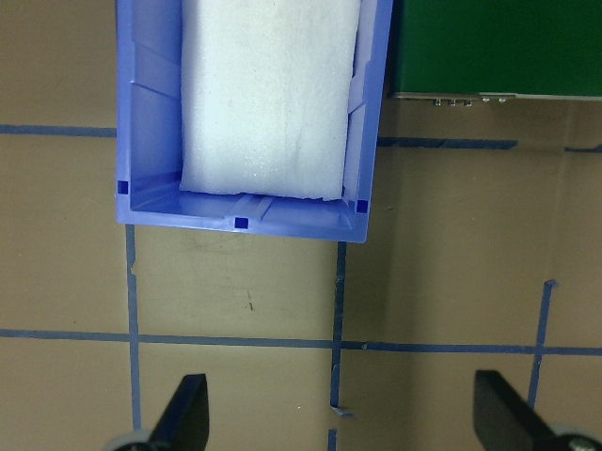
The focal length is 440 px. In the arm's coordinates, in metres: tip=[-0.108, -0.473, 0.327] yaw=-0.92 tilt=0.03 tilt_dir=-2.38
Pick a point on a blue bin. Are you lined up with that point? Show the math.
Blue bin: at (149, 196)
Going straight down, the gripper lands at: (315, 235)
Error right in the image ≈ -0.147 m
Error up in the image ≈ 0.056 m
Image right, in the arm's axes = (cos(yaw), sin(yaw)) = (cos(-0.92), sin(-0.92)) = (0.606, -0.796)
Image up, in the arm's axes = (-sin(yaw), cos(yaw)) = (0.796, 0.606)
Move = error right × image right + error up × image up = -0.147 × (0.606, -0.796) + 0.056 × (0.796, 0.606) = (-0.045, 0.151) m
Goal = tip + move = (-0.108, -0.473) + (-0.045, 0.151) = (-0.153, -0.322) m
Length of the move = √((-0.045)² + 0.151²) = 0.158 m
Lined up (within 0.02 m)? 0.158 ≥ 0.02, so no
